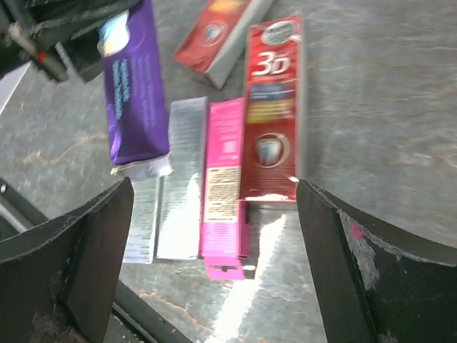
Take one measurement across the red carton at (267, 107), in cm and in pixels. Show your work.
Physical size: about 5.9 cm
Edge pixels: (245, 106), (306, 109)
Size in the image = sqrt((306 - 245)^2 + (109 - 106)^2) = 61 px
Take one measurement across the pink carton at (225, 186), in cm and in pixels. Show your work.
Physical size: about 17.8 cm
Edge pixels: (225, 101), (225, 279)
Size in the image = 279 - 101 = 178 px
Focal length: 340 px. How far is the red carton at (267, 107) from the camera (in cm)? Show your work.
Depth = focal length * physical size / size in the image = 340 * 5.9 / 61 = 32.9 cm
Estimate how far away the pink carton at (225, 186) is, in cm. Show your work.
Depth = focal length * physical size / size in the image = 340 * 17.8 / 178 = 34.0 cm
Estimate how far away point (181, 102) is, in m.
0.375
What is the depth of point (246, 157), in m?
0.319
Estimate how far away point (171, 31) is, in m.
0.476
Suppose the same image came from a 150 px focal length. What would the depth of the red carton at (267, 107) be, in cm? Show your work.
Depth = focal length * physical size / size in the image = 150 * 5.9 / 61 = 14.5 cm
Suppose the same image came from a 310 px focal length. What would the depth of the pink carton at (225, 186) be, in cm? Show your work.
Depth = focal length * physical size / size in the image = 310 * 17.8 / 178 = 31.0 cm
